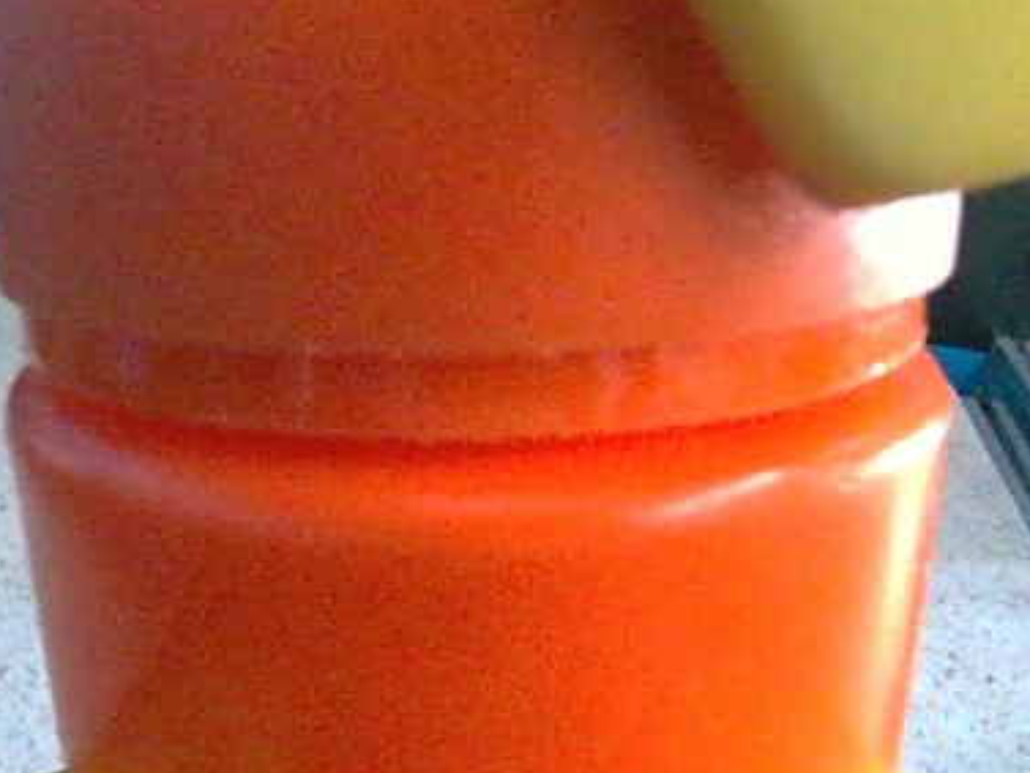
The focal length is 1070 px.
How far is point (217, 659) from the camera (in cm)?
4.9
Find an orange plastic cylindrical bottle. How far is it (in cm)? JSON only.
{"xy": [482, 441], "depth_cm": 4.6}
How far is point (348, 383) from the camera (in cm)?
4.5
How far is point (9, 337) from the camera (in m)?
0.543
